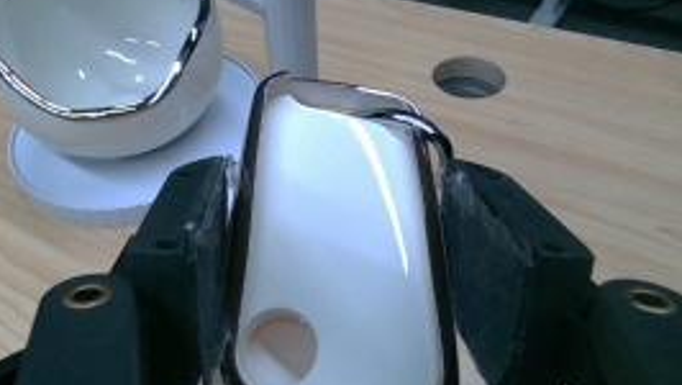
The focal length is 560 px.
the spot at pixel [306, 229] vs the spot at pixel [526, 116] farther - the spot at pixel [526, 116]
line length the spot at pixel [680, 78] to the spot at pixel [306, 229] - 0.379m
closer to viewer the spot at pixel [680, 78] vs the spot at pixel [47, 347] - the spot at pixel [47, 347]
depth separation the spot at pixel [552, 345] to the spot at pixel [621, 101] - 0.293m
